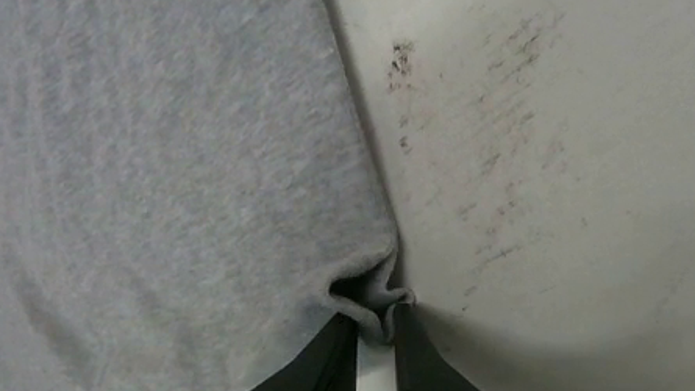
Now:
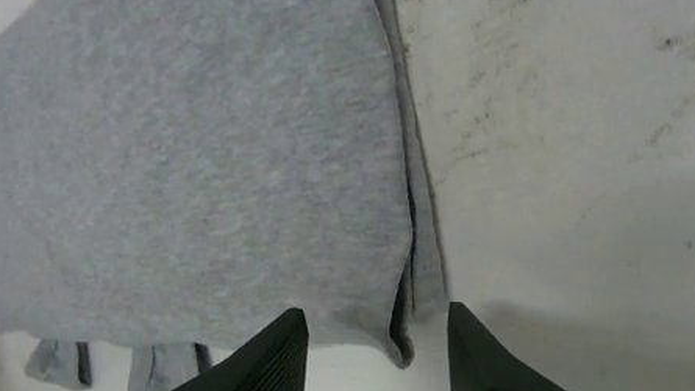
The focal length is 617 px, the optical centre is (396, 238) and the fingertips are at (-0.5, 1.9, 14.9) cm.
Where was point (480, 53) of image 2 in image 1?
[489, 133]
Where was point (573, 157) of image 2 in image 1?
[631, 237]
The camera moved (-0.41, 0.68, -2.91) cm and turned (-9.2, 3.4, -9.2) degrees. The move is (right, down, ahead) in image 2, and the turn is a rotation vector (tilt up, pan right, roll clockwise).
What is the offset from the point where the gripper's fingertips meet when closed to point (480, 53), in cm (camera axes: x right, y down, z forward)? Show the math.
In image 1: (489, 133)
Lens distortion: small
With the camera's turn undone = (489, 133) rotated by (9.2, -3.4, 9.2) degrees = (479, 43)
Shift in y = 43 - 53 = -10 px
Pixels from centre = 43 - 238 = -195 px
Depth = (focal length · move down - pixels from centre · move ahead) / shift = (617 · 0.68 - (-195) · (-2.91)) / (-10) = (419.56 - 567.45) / (-10) = -147.89 / (-10) = 14.8 cm
Right of the camera = (x - centre x) · depth / focal length = (480 - 396) · 14.8 / 617 = 2.0 cm
Down from the camera = (y - centre y) · depth / focal length = (53 - 238) · 14.8 / 617 = -4.4 cm
From the fingertips = (right, down, depth) - fingertips = (2.0, -4.4, 14.8) - (-0.5, 1.9, 14.9) = (2.5, -6.3, -0.1) cm
Is that point where the fingertips would close? no
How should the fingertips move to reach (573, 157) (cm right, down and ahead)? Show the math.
In image 1: (631, 237)
Lens distortion: small
With the camera's turn undone = (631, 237) rotated by (9.2, -3.4, 9.2) degrees = (597, 173)
Shift in x = 597 - 573 = 24 px
Pixels from centre = 597 - 396 = 201 px
Depth = (focal length · move right - pixels from centre · move ahead) / shift = (617 · (-0.41) - 201 · (-2.91)) / 24 = (-252.97 - (-584.91)) / 24 = 331.94 / 24 = 13.8 cm
Right of the camera = (x - centre x) · depth / focal length = (573 - 396) · 13.8 / 617 = 4.0 cm
Down from the camera = (y - centre y) · depth / focal length = (157 - 238) · 13.8 / 617 = -1.8 cm
From the fingertips = (right, down, depth) - fingertips = (4.0, -1.8, 13.8) - (-0.5, 1.9, 14.9) = (4.5, -3.7, -1.1) cm
Is that point where the fingertips would close? no
